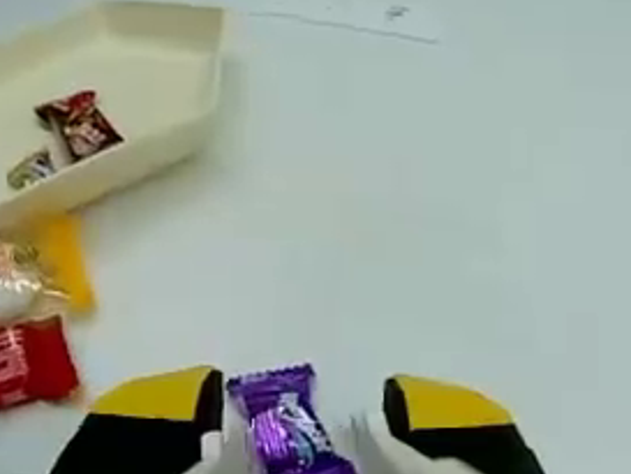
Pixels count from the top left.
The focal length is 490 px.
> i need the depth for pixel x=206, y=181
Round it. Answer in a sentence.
The camera is 9 in from pixel x=206, y=181.
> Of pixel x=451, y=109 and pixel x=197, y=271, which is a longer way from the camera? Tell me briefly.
Pixel x=451, y=109, by depth.
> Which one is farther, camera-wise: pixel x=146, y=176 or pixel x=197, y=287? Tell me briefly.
Pixel x=146, y=176, I'd say.
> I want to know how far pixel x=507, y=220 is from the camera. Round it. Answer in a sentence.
It's about 8 in away.
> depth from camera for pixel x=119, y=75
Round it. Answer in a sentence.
It's about 11 in away.
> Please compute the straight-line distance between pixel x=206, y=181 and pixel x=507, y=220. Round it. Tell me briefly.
Approximately 5 in.
